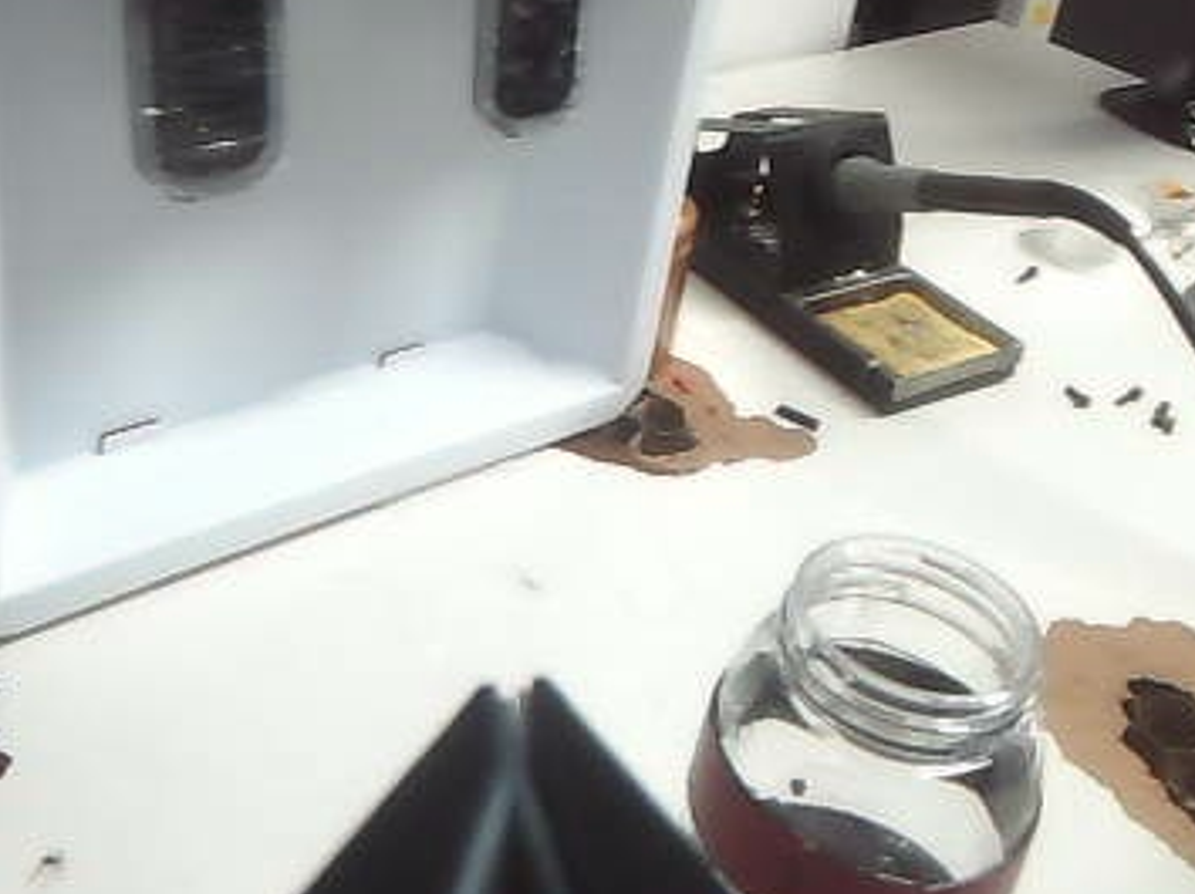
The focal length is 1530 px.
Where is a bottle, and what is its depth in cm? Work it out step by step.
Location: (865, 777)
Edge pixels: (710, 713), (1028, 836)
Span in pixels = sqrt((1028 - 710)**2 + (836 - 713)**2) = 341 px
Physical span ~ 6.0 cm
Depth = focal length * physical span / span in pixels = 1530 * 6.0 / 341 = 26.9 cm
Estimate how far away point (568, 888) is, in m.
0.081
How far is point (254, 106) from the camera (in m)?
0.387
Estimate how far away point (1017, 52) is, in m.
0.964
